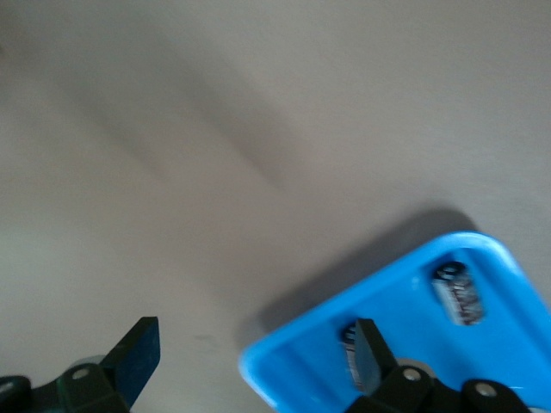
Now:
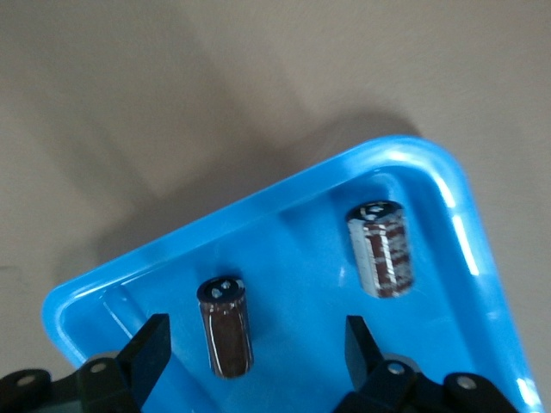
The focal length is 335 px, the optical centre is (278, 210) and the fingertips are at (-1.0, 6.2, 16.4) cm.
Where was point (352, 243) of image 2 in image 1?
[437, 293]
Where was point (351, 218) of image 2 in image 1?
[435, 278]
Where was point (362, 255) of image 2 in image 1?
[447, 300]
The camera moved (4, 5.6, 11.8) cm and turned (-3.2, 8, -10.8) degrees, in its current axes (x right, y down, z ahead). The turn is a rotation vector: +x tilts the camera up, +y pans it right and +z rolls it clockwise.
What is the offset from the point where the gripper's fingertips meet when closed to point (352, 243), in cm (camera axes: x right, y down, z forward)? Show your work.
Match in image 1: (437, 293)
Lens distortion: small
With the camera's turn undone = (437, 293) rotated by (3.2, -8, 10.8) degrees = (366, 292)
Parallax in y = 292 - 243 = 49 px
Pixels from centre = 292 - 210 = 82 px
Depth = (focal length · move down - pixels from centre · move ahead) / parallax = (335 · 5.6 - 82 · 11.8) / 49 = (1876 - 967.6) / 49 = 908.4 / 49 = 18.5 cm
Right of the camera = (x - centre x) · depth / focal length = (352 - 278) · 18.5 / 335 = 4.1 cm
Down from the camera = (y - centre y) · depth / focal length = (243 - 210) · 18.5 / 335 = 1.8 cm
From the fingertips = (right, down, depth) - fingertips = (4.1, 1.8, 18.5) - (-1.0, 6.2, 16.4) = (5.1, -4.4, 2.1) cm
Between the fingers? no
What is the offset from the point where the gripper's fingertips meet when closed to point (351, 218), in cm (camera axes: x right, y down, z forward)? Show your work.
Match in image 1: (435, 278)
Lens distortion: small
With the camera's turn undone = (435, 278) rotated by (3.2, -8, 10.8) degrees = (367, 278)
Parallax in y = 278 - 218 = 60 px
Pixels from centre = 278 - 210 = 68 px
Depth = (focal length · move down - pixels from centre · move ahead) / parallax = (335 · 5.6 - 68 · 11.8) / 60 = (1876 - 802.4) / 60 = 1073.6 / 60 = 17.9 cm
Right of the camera = (x - centre x) · depth / focal length = (351 - 278) · 17.9 / 335 = 3.9 cm
Down from the camera = (y - centre y) · depth / focal length = (218 - 210) · 17.9 / 335 = 0.4 cm
From the fingertips = (right, down, depth) - fingertips = (3.9, 0.4, 17.9) - (-1.0, 6.2, 16.4) = (4.9, -5.8, 1.5) cm
Between the fingers? no
